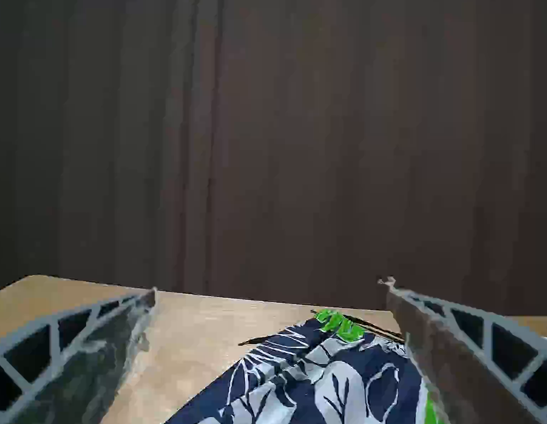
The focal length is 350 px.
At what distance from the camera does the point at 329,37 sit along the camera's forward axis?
41.15 inches

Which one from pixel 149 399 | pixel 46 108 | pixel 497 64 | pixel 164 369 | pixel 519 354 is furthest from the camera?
pixel 46 108

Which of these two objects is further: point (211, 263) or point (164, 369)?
point (211, 263)

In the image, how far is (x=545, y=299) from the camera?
108.4 centimetres

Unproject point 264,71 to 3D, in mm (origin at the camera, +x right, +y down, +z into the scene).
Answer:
(-28, -443, 1069)

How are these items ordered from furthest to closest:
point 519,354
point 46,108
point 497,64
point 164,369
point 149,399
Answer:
point 46,108, point 497,64, point 164,369, point 149,399, point 519,354

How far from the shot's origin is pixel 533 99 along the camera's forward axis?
990mm

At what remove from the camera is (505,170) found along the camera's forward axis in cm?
103.9

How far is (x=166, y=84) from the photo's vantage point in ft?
3.54

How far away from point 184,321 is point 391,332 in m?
0.26

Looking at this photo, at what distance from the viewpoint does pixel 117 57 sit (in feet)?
3.54

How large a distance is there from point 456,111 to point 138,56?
3.400ft

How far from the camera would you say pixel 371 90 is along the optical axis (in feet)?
3.48

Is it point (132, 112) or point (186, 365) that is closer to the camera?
point (186, 365)

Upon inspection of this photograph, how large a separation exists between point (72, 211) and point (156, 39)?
652 mm

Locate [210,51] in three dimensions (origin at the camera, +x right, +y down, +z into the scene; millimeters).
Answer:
(-200, -508, 1056)

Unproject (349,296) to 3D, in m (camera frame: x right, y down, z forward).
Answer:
(0.259, 0.288, 1.164)

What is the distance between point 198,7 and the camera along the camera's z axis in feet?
3.39

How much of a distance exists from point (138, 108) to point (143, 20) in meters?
0.29

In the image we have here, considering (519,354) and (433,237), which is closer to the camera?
(519,354)

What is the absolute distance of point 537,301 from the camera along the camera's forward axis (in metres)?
1.09

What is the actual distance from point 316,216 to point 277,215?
5.11 inches

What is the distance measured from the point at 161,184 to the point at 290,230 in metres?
0.46
